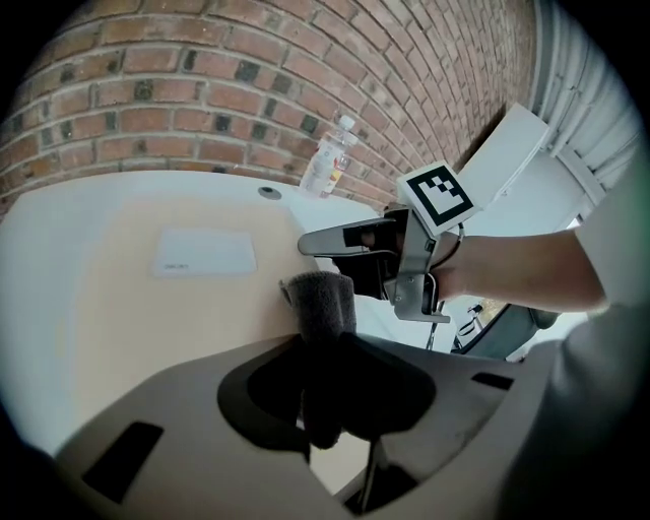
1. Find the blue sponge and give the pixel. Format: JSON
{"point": null}
2. What's the range from the camera to the dark cloth in meters? Format: JSON
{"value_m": 0.10}
3. How much distance lies between the spot at pixel (197, 172) and the spot at pixel (372, 147), point to point in meters? Format: JSON
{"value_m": 0.52}
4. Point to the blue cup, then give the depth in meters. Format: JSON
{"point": null, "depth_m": null}
